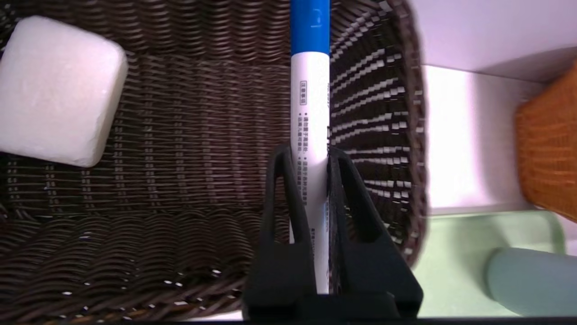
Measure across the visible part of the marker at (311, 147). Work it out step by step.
True size ≈ 1.5 cm
Endpoints: (290, 147), (327, 147)
Apparent size = 327 - 290 = 37 px
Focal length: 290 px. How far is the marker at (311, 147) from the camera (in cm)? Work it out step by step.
Distance from the camera = focal length × true size / apparent size = 290 × 1.5 / 37 = 11.8 cm
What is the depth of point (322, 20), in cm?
10.9
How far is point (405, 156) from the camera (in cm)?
18.8
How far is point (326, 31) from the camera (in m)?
0.111
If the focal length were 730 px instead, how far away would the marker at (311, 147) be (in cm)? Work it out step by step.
Distance from the camera = focal length × true size / apparent size = 730 × 1.5 / 37 = 29.6 cm
